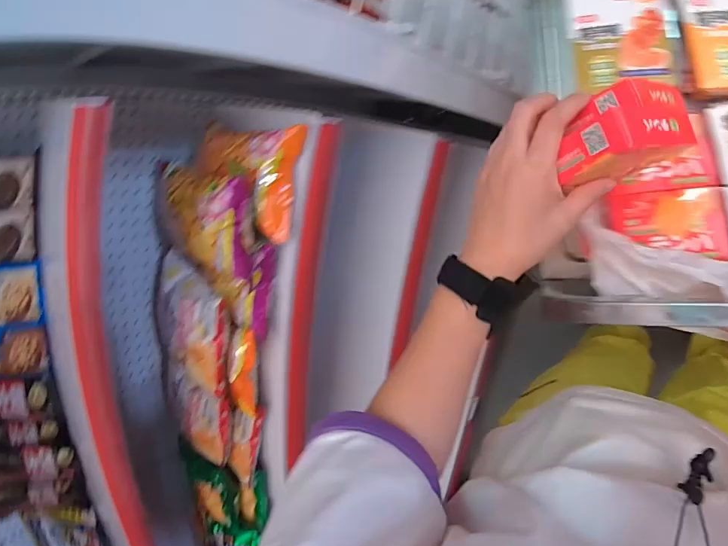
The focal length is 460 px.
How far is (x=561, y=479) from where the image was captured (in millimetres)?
283

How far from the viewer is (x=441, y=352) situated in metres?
0.331

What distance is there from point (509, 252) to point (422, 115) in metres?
1.315

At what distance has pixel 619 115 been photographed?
0.794 ft

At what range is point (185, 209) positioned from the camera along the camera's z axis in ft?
1.886

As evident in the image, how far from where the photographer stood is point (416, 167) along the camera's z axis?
894 millimetres

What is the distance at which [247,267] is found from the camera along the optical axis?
601 millimetres

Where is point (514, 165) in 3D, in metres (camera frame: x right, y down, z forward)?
(0.102, -0.077, 0.307)

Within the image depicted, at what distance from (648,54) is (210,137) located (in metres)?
0.617

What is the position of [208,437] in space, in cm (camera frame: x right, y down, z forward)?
(-26.1, 24.5, 67.5)

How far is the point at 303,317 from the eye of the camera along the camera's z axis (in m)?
0.681

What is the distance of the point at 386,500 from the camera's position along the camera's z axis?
0.874 feet

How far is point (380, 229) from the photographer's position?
0.929 metres

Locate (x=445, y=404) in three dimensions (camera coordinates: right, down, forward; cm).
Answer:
(5.8, 9.8, 33.4)
